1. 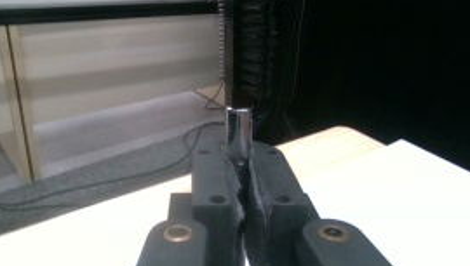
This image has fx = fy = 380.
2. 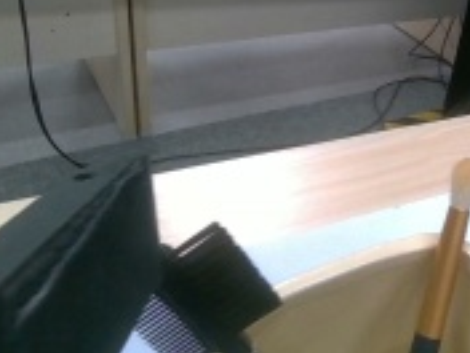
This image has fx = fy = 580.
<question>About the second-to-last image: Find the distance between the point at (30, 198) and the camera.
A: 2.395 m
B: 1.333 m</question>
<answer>B</answer>
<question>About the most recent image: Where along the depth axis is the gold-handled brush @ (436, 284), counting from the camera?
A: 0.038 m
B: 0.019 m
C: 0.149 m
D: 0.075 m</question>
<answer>C</answer>
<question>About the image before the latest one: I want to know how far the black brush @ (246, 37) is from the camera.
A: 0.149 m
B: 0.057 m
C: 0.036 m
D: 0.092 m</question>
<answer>D</answer>
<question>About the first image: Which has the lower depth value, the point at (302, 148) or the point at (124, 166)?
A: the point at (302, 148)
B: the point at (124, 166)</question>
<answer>A</answer>
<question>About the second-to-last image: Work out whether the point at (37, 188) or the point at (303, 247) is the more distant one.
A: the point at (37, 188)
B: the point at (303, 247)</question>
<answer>A</answer>
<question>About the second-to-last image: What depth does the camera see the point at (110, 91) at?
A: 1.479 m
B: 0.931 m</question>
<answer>A</answer>
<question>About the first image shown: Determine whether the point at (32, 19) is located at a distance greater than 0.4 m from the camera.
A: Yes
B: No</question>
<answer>A</answer>
